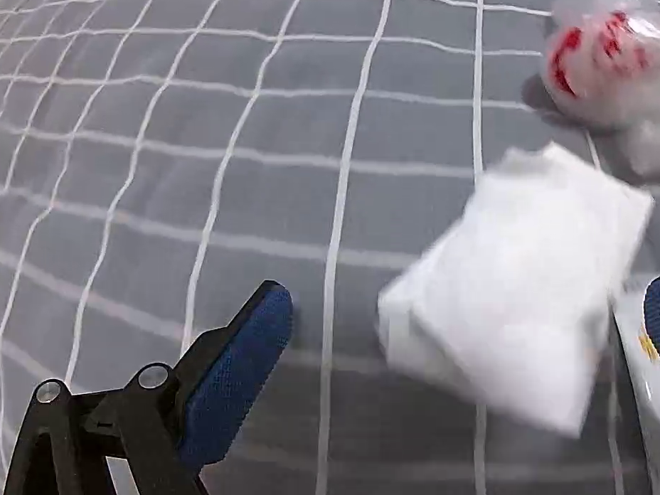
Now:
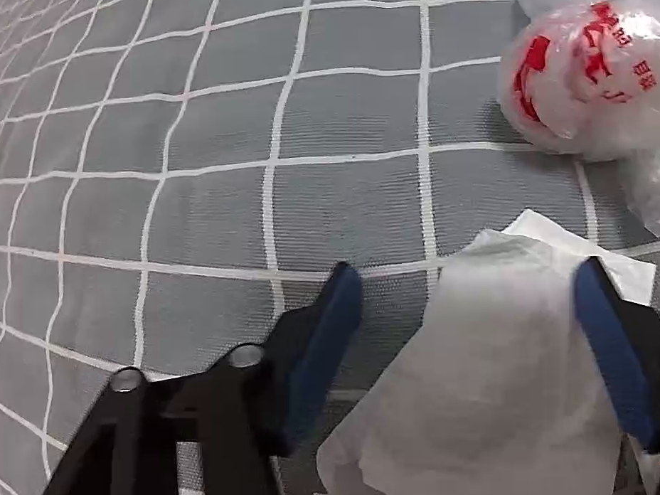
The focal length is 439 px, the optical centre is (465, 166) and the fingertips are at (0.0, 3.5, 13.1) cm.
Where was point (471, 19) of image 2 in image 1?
[515, 23]
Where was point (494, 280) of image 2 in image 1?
[525, 185]
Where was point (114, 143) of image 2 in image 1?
[209, 61]
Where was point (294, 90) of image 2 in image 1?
[378, 48]
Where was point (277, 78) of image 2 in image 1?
[364, 37]
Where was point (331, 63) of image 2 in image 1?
[407, 34]
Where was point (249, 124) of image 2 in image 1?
[338, 65]
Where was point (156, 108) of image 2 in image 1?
[251, 42]
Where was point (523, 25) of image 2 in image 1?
[553, 33]
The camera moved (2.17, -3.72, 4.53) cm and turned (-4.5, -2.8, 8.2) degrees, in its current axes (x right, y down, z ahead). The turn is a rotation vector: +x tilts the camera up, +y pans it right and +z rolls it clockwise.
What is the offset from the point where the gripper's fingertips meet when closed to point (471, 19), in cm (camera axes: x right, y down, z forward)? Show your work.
In image 1: (515, 23)
Lens distortion: small
With the camera's turn undone = (515, 23) rotated by (4.5, 2.8, -8.2) degrees = (514, -25)
Shift in y = -25 − 19 = -44 px
Pixels from centre = -25 − 166 = -191 px
Depth = (focal length × move down − pixels from centre × move ahead) ÷ shift = (439 × (-3.72) − (-191) × 4.53) ÷ (-44) = (-1633.08 − (-865.23)) ÷ (-44) = -767.85 ÷ (-44) = 17.5 cm
Right of the camera ≈ 0.2 cm
Down from the camera ≈ -6.1 cm
Offset = (right, down, depth) − fingertips = (0.2, -6.1, 17.5) − (0.0, 3.5, 13.1) = (0.2, -9.6, 4.4) cm
Between the fingers? no
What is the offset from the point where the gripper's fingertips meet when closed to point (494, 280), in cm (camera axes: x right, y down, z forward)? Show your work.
In image 1: (525, 185)
Lens distortion: small
With the camera's turn undone = (525, 185) rotated by (4.5, 2.8, -8.2) degrees = (547, 140)
Shift in y = 140 − 280 = -140 px
Pixels from centre = 140 − 166 = -26 px
Depth = (focal length × move down − pixels from centre × move ahead) ÷ shift = (439 × (-3.72) − (-26) × 4.53) ÷ (-140) = (-1633.08 − (-117.78)) ÷ (-140) = -1515.3 ÷ (-140) = 10.8 cm
Right of the camera = (x − centre x) × depth ÷ focal length = (494 − 465) × 10.8 ÷ 439 = 0.7 cm
Down from the camera = (y − centre y) × depth ÷ focal length = (280 − 166) × 10.8 ÷ 439 = 2.8 cm
Offset = (right, down, depth) − fingertips = (0.7, 2.8, 10.8) − (0.0, 3.5, 13.1) = (0.7, -0.7, -2.3) cm
Between the fingers? maybe
